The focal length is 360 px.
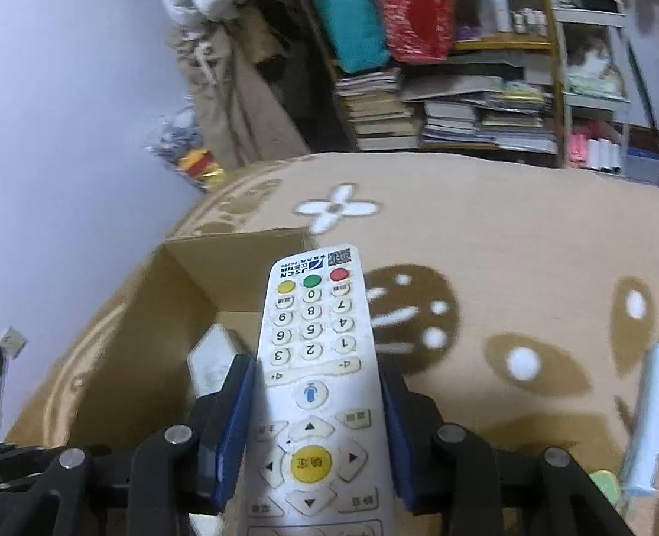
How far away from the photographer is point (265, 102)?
1076 mm

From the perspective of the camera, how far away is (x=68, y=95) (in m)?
0.874

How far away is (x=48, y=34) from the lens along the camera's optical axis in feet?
2.423

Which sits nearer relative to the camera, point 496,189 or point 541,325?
point 541,325

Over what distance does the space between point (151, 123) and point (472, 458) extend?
1385 mm

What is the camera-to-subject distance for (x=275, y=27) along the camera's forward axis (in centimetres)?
100.3

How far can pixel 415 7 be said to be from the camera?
2.289 feet

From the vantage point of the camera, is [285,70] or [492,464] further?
[285,70]

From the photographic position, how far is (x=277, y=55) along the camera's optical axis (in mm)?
1041

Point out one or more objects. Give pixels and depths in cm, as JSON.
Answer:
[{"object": "remote", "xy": [314, 410], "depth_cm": 9.8}]

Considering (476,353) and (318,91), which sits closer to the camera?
(476,353)

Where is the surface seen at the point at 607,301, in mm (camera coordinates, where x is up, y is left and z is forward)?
(-27, -235, 242)

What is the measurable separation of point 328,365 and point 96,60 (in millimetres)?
1344

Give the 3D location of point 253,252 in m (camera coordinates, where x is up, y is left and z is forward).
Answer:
(0.012, 0.059, 0.282)

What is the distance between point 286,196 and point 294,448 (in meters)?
0.442

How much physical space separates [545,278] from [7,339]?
1398 millimetres

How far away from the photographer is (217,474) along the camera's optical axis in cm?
6.7

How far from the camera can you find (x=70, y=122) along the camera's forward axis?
905 mm
